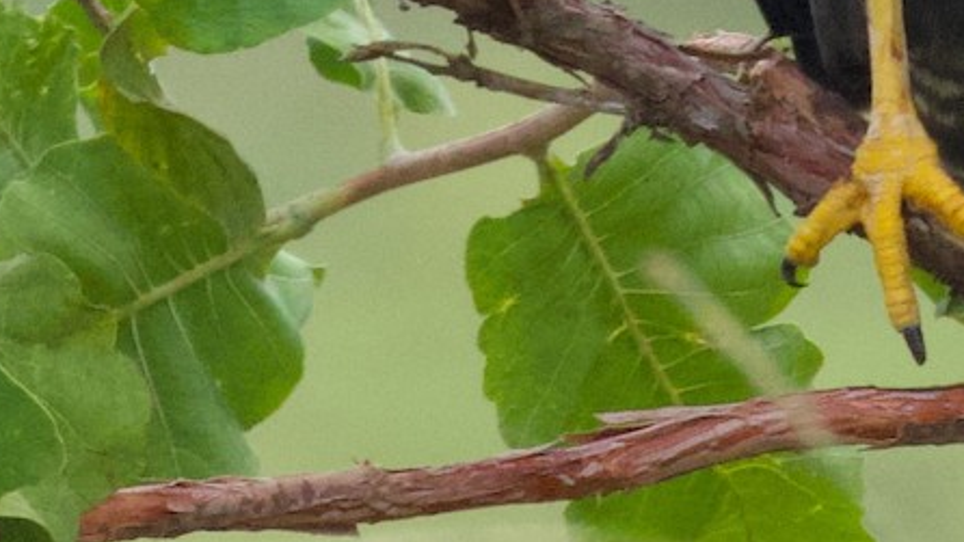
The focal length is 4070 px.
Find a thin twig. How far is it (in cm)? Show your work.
Location: (426, 167)
Endpoints: (269, 223), (591, 109)
Apparent size = √((591 - 269)² + (223 - 109)²) = 342 px
Real size ≈ 8.1 cm
Depth = focal length · real size / apparent size = 4070 · 8.1 / 342 = 96.4 cm
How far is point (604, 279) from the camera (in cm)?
101.3
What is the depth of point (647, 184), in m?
1.015
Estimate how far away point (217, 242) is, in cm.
97.2
